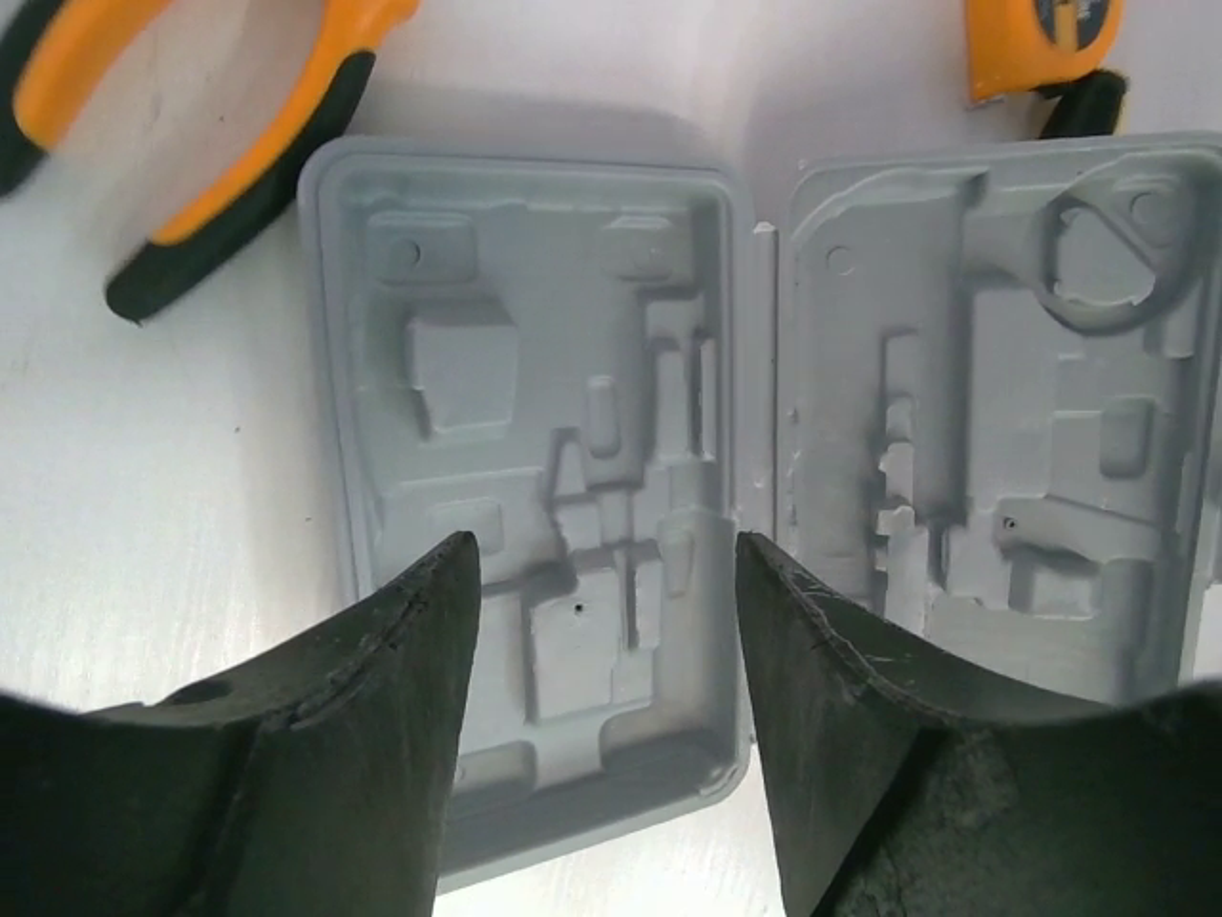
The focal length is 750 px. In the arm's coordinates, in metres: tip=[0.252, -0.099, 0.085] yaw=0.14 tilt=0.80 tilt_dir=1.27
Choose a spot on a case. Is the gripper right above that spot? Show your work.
Case: pixel (548, 383)
Where the gripper would land: (510, 488)
Offset right in the image: about 0.012 m
Offset up in the image: about 0.030 m
Image right, in the arm's axes = (cos(yaw), sin(yaw)) = (cos(0.14), sin(0.14)) = (0.990, 0.140)
Image up, in the arm's axes = (-sin(yaw), cos(yaw)) = (-0.140, 0.990)
Move = offset right * image right + offset up * image up = 0.012 * (0.990, 0.140) + 0.030 * (-0.140, 0.990) = (0.008, 0.031) m
Goal = tip + move = (0.252, -0.099) + (0.008, 0.031) = (0.260, -0.068) m
Length of the move = sqrt(0.008^2 + 0.031^2) = 0.032 m
Lined up (within 0.02 m)? 0.032 >= 0.02, so no
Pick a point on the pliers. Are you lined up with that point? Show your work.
Pliers: pixel (62, 46)
Where the gripper would land: (510, 488)
Offset right in the image: about -0.094 m
Offset up in the image: about 0.103 m
Image right, in the arm's axes = (cos(yaw), sin(yaw)) = (cos(0.14), sin(0.14)) = (0.990, 0.140)
Image up, in the arm's axes = (-sin(yaw), cos(yaw)) = (-0.140, 0.990)
Move = offset right * image right + offset up * image up = -0.094 * (0.990, 0.140) + 0.103 * (-0.140, 0.990) = (-0.107, 0.089) m
Goal = tip + move = (0.252, -0.099) + (-0.107, 0.089) = (0.145, -0.010) m
Length of the move = sqrt((-0.107)^2 + 0.089^2) = 0.139 m
Lined up (within 0.02 m)? 0.139 >= 0.02, so no
